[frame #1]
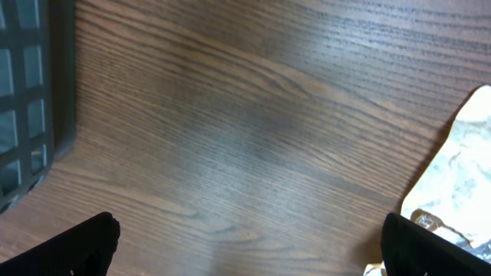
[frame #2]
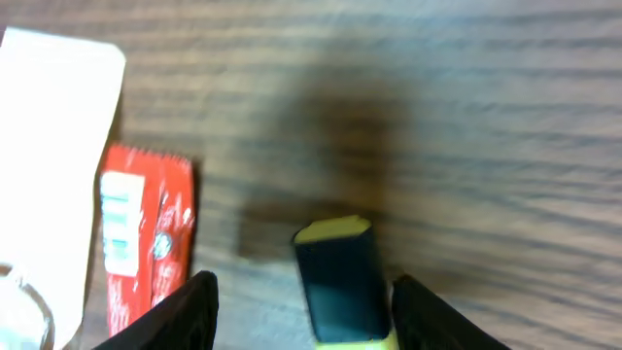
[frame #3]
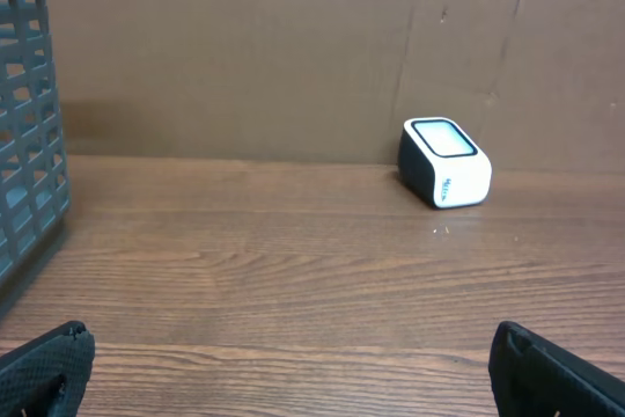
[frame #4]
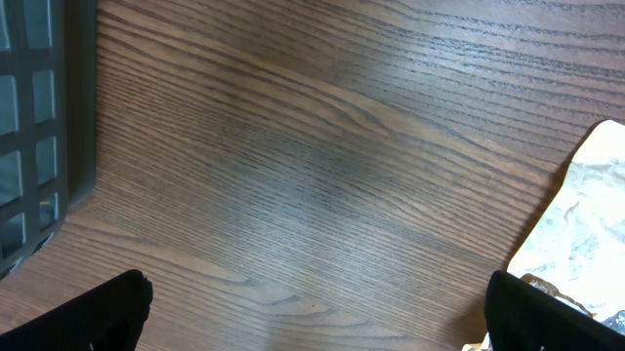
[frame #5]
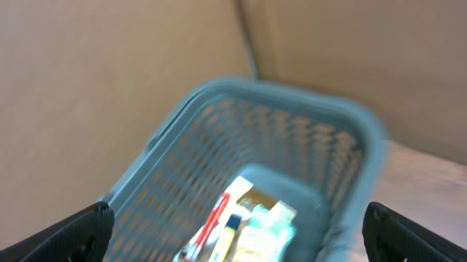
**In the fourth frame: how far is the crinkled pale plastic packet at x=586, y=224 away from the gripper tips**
185 millimetres.

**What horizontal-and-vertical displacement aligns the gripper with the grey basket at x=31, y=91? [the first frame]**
Left by 139 millimetres, then up by 29 millimetres.

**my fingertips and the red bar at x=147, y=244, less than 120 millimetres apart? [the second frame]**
Yes.

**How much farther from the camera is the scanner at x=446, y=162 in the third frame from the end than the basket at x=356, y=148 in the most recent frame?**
173 millimetres.

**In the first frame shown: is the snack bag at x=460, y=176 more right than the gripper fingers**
Yes.

